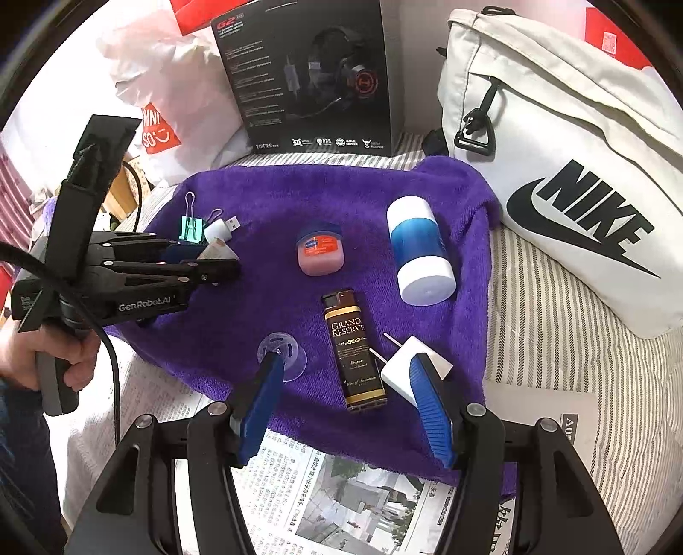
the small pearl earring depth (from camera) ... No small pearl earring in this image
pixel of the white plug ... (406, 367)
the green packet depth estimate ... Can't see any green packet
